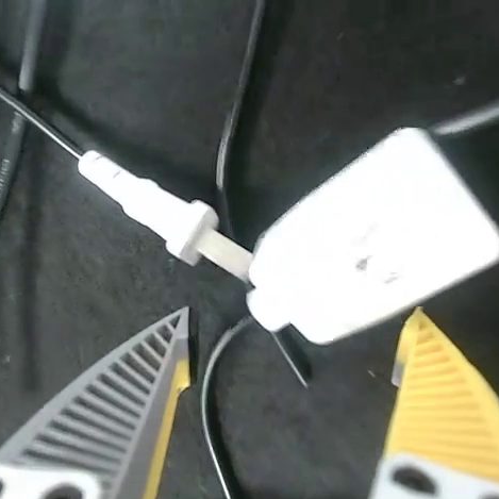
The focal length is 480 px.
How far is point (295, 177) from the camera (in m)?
0.131
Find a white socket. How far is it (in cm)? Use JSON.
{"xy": [380, 250], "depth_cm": 10.0}
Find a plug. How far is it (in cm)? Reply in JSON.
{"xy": [172, 213], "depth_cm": 12.0}
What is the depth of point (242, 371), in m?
0.143
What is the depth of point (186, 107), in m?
0.136
